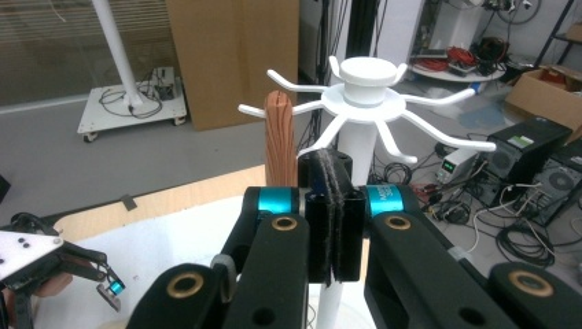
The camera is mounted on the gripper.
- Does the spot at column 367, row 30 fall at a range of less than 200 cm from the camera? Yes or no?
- Yes
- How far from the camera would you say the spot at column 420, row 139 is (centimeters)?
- Its depth is about 195.5 cm.
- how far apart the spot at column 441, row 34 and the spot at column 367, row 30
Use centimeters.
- The distance is about 189.0 cm.
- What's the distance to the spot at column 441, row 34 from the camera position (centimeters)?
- Estimated at 265.4 cm.
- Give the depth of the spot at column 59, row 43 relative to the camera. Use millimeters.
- It's 2050 mm away.
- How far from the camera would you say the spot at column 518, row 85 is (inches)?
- Its depth is about 83.7 in.
